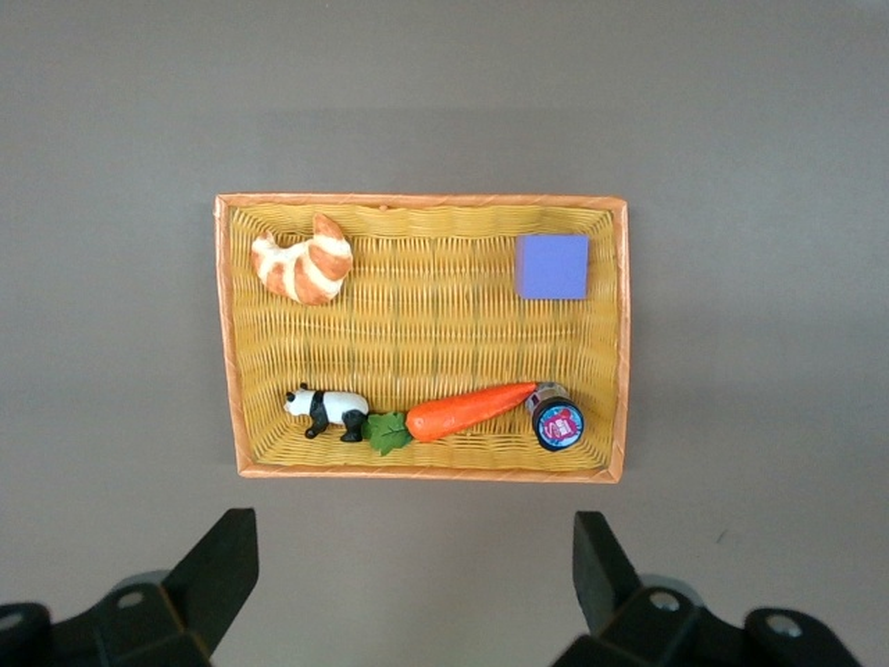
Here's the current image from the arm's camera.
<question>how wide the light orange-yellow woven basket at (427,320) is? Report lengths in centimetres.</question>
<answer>approximately 28.0 centimetres</answer>
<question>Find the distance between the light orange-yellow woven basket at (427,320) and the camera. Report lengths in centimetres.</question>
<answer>approximately 58.6 centimetres</answer>
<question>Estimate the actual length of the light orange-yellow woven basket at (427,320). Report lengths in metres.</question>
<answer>approximately 0.398 metres</answer>
